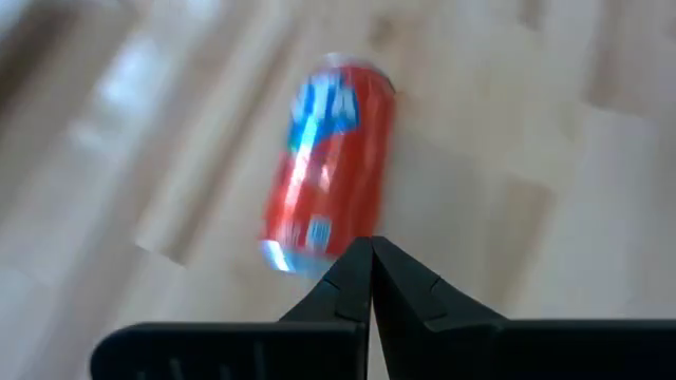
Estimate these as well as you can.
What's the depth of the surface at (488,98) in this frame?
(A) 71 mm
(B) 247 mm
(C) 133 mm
B
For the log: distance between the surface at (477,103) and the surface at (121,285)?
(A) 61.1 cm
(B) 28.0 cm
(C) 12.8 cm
B
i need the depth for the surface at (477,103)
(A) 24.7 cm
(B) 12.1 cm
A
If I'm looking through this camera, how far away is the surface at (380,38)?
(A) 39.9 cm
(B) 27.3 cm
B
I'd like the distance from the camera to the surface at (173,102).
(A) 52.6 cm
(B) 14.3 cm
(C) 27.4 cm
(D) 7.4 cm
C
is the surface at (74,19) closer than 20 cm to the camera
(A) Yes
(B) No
B
